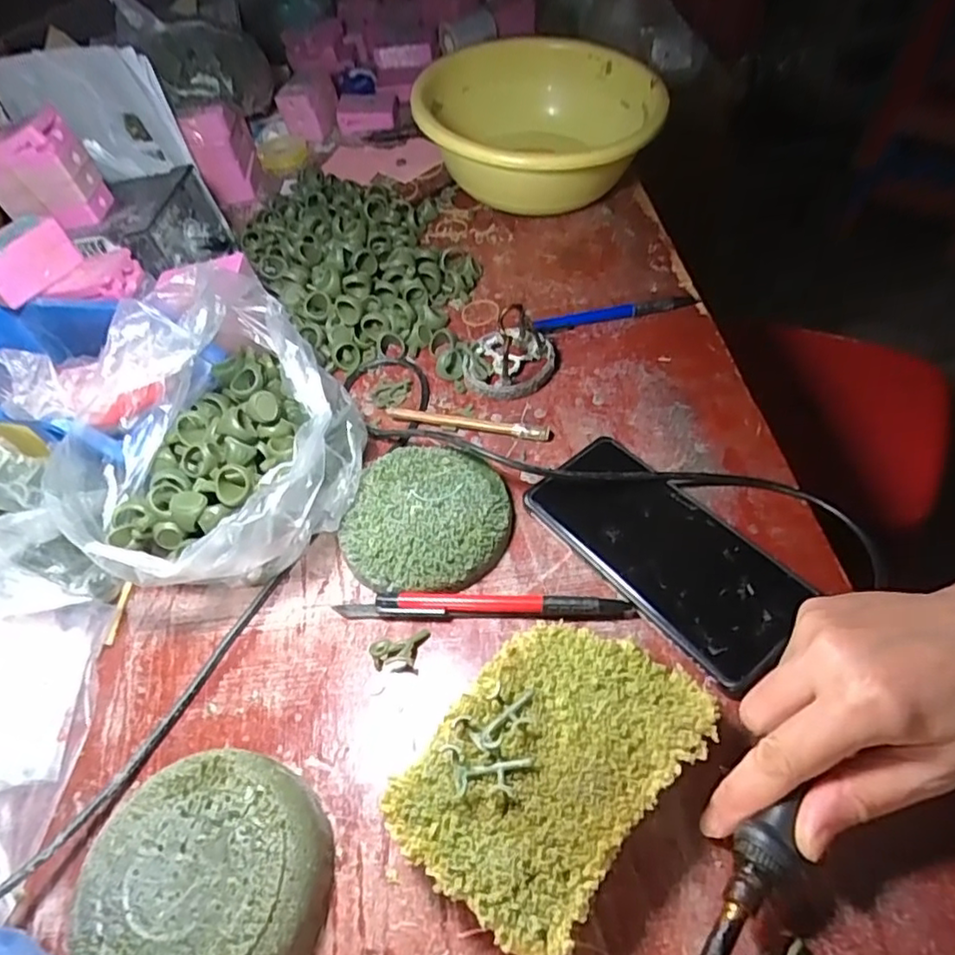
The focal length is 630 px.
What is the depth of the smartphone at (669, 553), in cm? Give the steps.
Edge pixels: (571, 458), (782, 653)
True size across the view ≈ 16.5 cm
Size in pixels = √((782 - 571)² + (653 - 458)²) = 287 px
Depth = focal length × true size / size in pixels = 630 × 16.5 / 287 = 36.2 cm
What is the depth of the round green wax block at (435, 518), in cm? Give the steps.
Edge pixels: (339, 526), (513, 525)
True size across the view ≈ 10.7 cm
Size in pixels = √((513 - 339)² + (526 - 525)²) = 174 px
Depth = focal length × true size / size in pixels = 630 × 10.7 / 174 = 38.7 cm
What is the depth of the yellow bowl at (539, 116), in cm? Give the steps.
Edge pixels: (410, 109), (669, 109)
True size across the view ≈ 25.3 cm
Size in pixels = 669 - 410 = 259 px
Depth = focal length × true size / size in pixels = 630 × 25.3 / 259 = 61.5 cm
